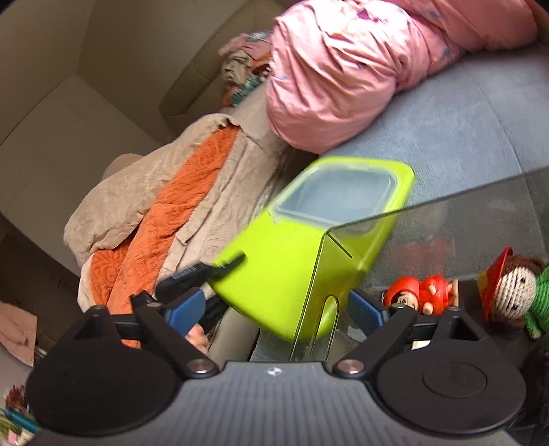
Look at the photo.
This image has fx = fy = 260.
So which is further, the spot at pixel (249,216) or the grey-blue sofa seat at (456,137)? It would be the spot at pixel (249,216).
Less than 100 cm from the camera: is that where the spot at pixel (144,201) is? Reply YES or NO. YES
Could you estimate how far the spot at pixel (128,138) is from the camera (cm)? Maybe 255.5 cm.
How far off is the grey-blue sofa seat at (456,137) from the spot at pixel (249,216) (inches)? 25.8 in or so.
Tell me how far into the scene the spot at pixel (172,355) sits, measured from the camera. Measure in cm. 6.0 cm from the camera.
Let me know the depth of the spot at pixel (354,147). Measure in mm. About 479 mm from the camera.
